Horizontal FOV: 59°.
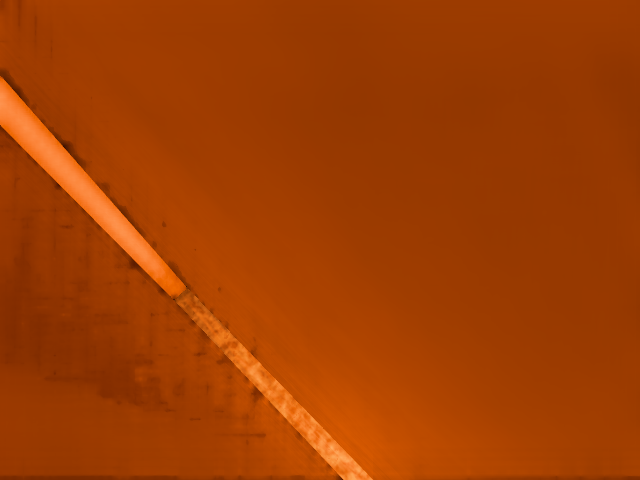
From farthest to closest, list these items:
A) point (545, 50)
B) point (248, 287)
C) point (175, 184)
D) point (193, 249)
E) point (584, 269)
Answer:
1. point (193, 249)
2. point (248, 287)
3. point (175, 184)
4. point (584, 269)
5. point (545, 50)

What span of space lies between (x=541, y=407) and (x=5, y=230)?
187mm

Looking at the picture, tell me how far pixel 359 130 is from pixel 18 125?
61.56 inches

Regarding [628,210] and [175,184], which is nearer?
[628,210]

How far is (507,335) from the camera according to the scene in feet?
0.478

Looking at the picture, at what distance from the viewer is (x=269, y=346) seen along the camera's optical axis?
3.265ft

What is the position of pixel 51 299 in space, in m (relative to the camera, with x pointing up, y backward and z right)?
(-0.018, -0.171, -0.081)

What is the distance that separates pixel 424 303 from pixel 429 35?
10.7cm

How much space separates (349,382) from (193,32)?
0.372m

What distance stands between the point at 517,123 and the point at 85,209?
1903mm

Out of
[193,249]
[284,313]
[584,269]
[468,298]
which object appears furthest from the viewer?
[193,249]

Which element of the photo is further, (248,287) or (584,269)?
(248,287)

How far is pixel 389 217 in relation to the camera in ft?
0.488

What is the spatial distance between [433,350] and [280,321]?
1.148ft

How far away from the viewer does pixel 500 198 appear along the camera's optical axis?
10.2cm

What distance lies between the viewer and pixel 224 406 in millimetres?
376

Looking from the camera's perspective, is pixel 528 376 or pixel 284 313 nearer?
pixel 528 376

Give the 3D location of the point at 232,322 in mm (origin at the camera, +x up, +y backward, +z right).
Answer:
(-216, -1489, -229)

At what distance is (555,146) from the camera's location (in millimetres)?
82

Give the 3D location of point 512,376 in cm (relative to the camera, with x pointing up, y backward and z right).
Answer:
(-4.0, -16.5, 5.6)

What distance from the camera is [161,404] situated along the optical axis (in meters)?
0.185

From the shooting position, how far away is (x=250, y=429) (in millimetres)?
403

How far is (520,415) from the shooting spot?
186 millimetres
